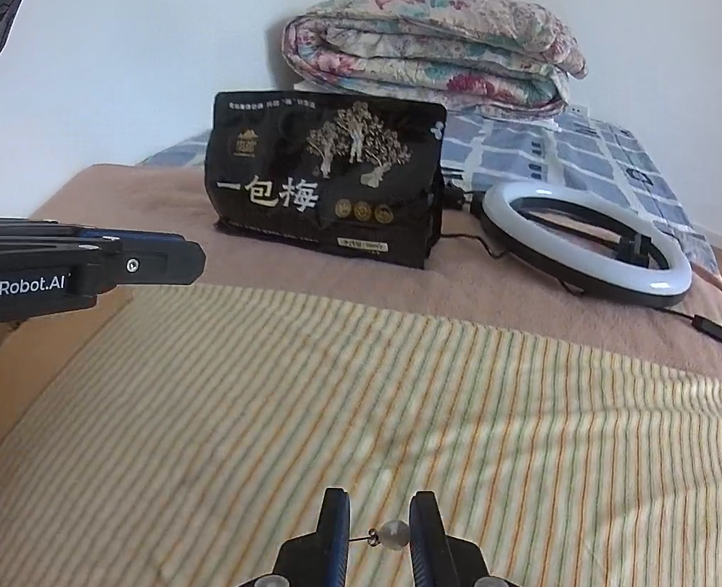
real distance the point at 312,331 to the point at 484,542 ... 192 millimeters.
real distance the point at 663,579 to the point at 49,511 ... 366 millimeters.
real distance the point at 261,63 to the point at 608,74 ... 1080 millimeters.
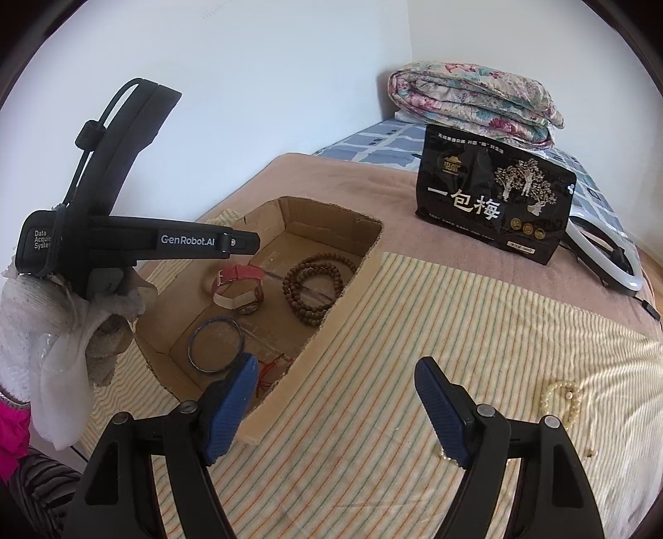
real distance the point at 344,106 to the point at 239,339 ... 837 millimeters.
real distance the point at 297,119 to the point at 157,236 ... 659 millimeters.
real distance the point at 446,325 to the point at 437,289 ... 50 millimeters.
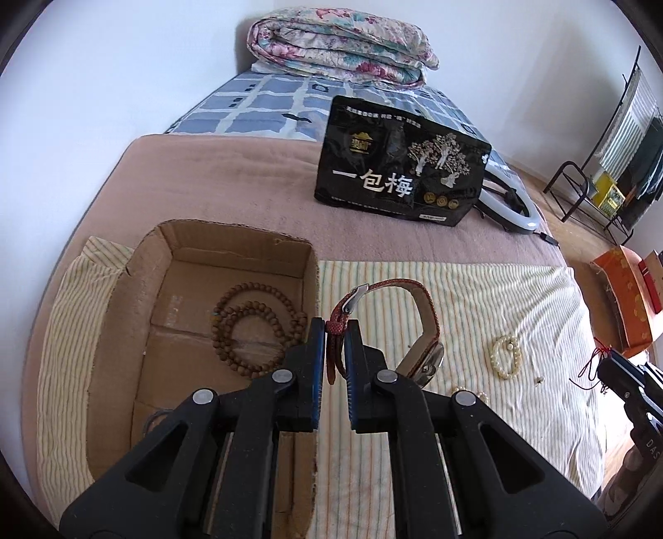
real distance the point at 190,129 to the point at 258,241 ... 442 millimeters.
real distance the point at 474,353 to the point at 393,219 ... 219 millimeters.
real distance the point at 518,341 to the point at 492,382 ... 82 millimeters.
